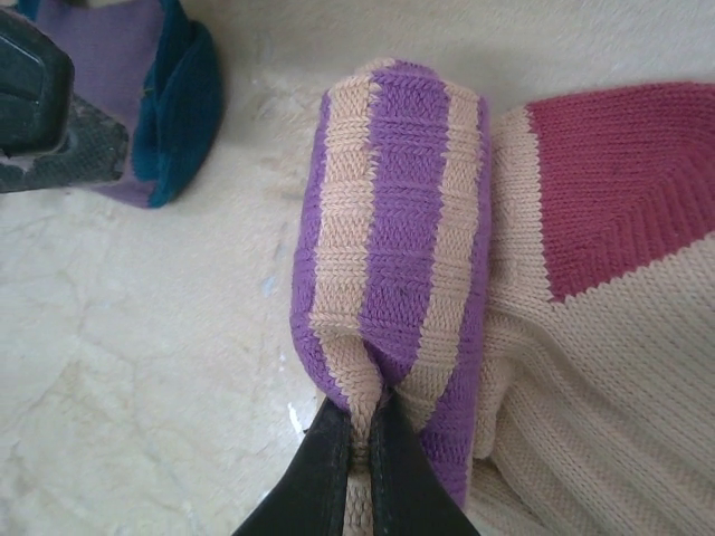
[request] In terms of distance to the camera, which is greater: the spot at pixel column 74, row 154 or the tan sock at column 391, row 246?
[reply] the spot at pixel column 74, row 154
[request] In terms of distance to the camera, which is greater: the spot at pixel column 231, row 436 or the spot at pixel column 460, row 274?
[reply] the spot at pixel column 231, row 436
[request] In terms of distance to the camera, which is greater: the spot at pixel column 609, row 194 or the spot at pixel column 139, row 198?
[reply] the spot at pixel column 139, row 198
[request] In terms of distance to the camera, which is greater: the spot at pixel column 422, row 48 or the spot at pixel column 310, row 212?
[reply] the spot at pixel column 422, row 48
